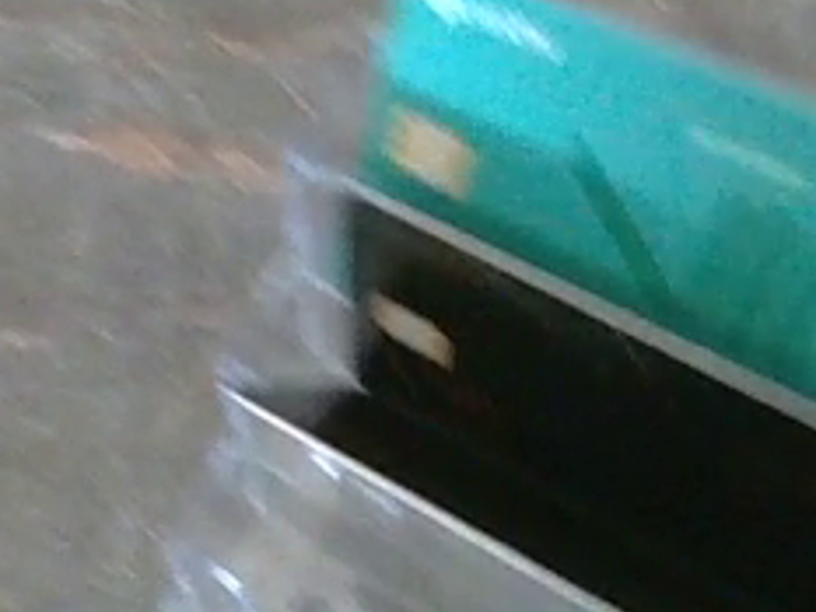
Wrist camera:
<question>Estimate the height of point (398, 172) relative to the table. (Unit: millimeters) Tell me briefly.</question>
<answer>Its height is 87 mm.</answer>
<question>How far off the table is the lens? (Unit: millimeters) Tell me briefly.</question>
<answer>It's 259 mm up.</answer>
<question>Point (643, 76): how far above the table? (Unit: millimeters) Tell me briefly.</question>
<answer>It's 109 mm up.</answer>
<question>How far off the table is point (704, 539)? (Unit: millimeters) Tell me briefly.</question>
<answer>Its height is 60 mm.</answer>
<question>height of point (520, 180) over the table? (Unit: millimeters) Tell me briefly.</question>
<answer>It's 93 mm up.</answer>
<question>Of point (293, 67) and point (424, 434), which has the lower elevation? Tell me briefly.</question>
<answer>Point (293, 67) is lower.</answer>
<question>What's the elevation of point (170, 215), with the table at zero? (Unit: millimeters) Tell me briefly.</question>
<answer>Its height is 0 mm.</answer>
